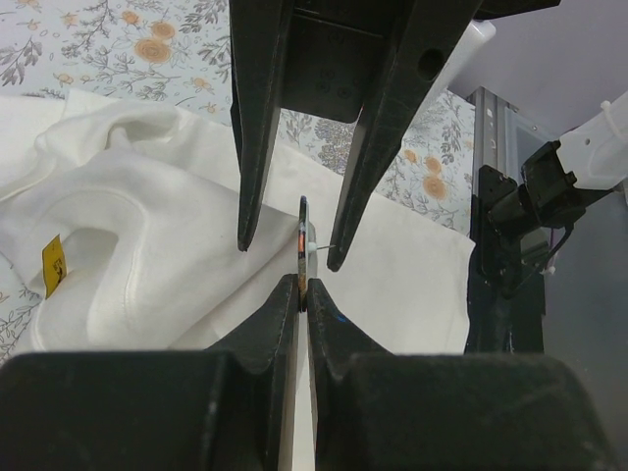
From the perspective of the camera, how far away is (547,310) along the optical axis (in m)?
0.52

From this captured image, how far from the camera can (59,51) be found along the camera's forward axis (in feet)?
1.34

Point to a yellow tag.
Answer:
(54, 263)

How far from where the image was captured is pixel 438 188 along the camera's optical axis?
54.4cm

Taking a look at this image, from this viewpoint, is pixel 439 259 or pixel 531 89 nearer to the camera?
pixel 439 259

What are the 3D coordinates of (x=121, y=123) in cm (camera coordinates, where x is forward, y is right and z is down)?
(36.0, -17.4, -10.9)

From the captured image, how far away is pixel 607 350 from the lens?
536mm

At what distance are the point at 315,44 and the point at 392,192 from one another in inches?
14.62

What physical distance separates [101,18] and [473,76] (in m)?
0.60

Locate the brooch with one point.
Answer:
(303,240)

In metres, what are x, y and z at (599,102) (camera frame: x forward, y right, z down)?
(0.674, 0.519, -0.242)

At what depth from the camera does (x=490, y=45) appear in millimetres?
637

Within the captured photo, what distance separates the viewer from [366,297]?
0.42m

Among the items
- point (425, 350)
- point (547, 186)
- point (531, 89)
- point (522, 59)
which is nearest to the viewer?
point (425, 350)

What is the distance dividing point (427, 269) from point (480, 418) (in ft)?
1.49

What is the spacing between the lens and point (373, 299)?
1.380 feet

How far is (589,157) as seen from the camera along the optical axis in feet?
1.30

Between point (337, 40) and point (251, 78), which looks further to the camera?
point (337, 40)

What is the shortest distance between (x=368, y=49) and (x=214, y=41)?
0.42m
